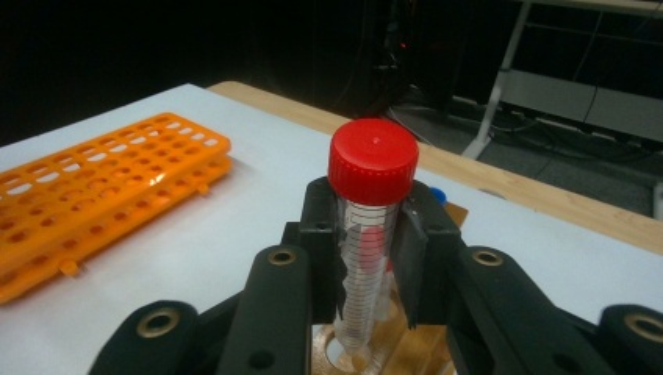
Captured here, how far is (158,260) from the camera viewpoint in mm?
305

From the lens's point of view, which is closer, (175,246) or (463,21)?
(175,246)

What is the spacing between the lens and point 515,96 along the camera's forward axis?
156.2 cm

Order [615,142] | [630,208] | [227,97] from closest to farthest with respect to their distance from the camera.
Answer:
[227,97], [630,208], [615,142]

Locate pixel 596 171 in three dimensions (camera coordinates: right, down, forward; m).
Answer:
(1.246, -0.074, 1.582)

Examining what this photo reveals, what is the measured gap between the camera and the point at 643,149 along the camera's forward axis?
1.734 meters

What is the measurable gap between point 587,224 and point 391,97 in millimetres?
1733

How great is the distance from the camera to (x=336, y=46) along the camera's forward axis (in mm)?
1502

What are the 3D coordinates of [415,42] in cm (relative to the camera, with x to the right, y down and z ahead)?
(49.5, -84.8, 199.2)

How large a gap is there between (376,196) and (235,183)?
34.8cm

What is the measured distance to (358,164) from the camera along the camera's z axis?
0.067 m

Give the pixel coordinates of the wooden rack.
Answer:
(391, 355)

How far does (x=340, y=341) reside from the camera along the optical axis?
0.512ft

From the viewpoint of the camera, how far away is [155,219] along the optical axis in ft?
1.132

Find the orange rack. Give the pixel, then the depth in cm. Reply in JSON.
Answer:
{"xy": [94, 194], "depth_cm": 29.8}

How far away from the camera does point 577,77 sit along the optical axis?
5.131 feet

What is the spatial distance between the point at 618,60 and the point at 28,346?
79.32 inches

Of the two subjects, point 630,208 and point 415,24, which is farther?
point 415,24

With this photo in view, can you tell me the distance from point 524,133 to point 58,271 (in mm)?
2054
